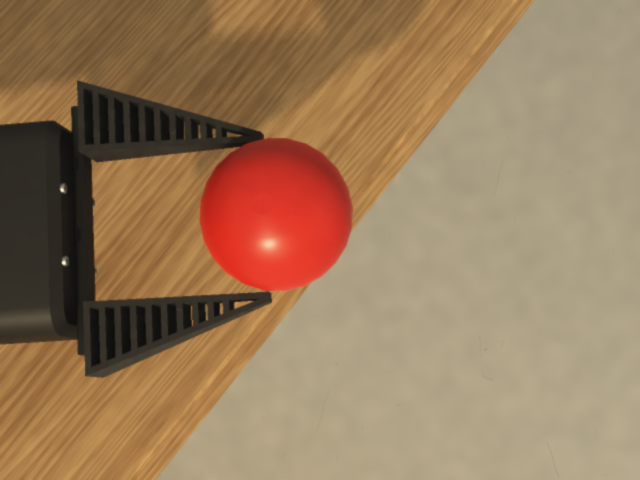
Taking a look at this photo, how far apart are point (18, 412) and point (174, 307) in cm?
15.8

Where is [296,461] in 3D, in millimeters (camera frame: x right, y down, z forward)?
(-26, 249, 1502)

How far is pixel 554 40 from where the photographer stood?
174.9 centimetres

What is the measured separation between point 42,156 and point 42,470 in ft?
0.641

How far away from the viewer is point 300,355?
156.3 centimetres

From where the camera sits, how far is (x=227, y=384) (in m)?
0.761

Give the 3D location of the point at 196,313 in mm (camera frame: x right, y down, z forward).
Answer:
(-57, 34, 616)

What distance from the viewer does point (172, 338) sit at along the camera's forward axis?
0.615 meters

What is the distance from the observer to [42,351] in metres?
0.753

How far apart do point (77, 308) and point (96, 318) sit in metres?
0.010

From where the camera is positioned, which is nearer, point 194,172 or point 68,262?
point 68,262

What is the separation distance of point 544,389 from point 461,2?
30.09 inches

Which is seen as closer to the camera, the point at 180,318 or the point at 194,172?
the point at 180,318

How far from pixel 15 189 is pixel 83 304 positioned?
0.061m

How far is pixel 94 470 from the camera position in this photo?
718mm

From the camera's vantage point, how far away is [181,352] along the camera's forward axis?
74.7cm

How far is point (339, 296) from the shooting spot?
1596mm

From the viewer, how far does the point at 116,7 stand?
34.11 inches

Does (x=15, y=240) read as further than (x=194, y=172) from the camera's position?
No

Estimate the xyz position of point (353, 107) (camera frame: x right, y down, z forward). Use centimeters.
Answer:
(2.0, -8.1, 81.6)

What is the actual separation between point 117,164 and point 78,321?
20.2 centimetres
